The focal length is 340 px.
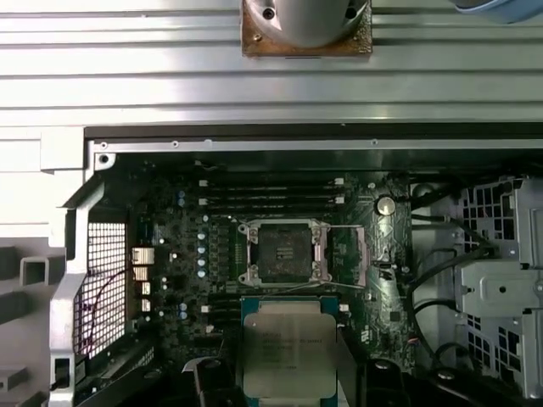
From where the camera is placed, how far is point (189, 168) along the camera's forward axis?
0.350 meters

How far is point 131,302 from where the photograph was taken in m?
0.347

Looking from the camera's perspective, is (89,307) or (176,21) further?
(176,21)

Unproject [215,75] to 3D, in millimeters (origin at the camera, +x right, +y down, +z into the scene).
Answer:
(-67, -160, 410)

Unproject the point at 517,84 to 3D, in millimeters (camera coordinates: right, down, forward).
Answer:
(303, -151, 408)

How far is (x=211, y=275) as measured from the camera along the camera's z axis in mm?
374

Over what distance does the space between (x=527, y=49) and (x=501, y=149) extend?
0.280m

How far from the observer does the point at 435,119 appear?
40.6cm

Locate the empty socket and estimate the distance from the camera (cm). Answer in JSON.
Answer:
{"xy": [285, 252], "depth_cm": 37.4}

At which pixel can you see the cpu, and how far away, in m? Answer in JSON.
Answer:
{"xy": [288, 352], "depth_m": 0.151}

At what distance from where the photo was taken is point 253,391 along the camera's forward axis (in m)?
0.150

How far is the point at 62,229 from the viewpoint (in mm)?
244

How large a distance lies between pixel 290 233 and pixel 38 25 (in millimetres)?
405

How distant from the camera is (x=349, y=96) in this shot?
16.06 inches

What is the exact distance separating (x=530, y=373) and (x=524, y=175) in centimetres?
17.4

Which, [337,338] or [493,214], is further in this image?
[493,214]

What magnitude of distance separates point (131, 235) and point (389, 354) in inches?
12.13

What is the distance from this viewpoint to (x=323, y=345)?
5.95 inches

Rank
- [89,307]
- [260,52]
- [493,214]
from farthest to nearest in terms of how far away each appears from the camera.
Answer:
[260,52], [493,214], [89,307]
